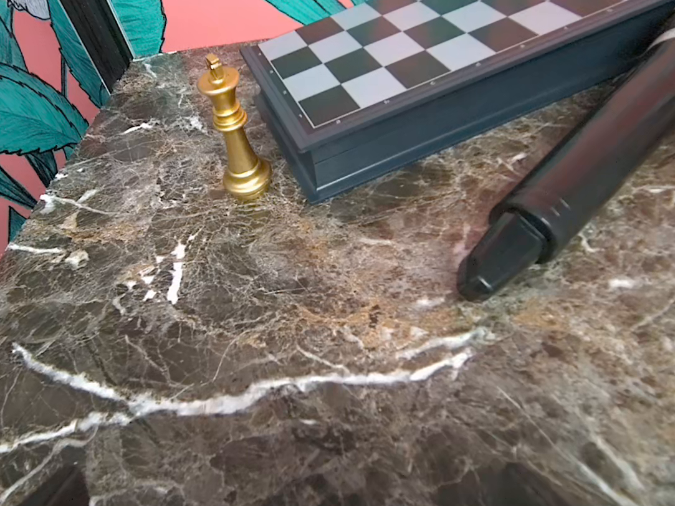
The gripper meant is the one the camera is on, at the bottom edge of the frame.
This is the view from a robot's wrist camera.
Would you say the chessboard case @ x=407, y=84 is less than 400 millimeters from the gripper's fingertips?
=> yes
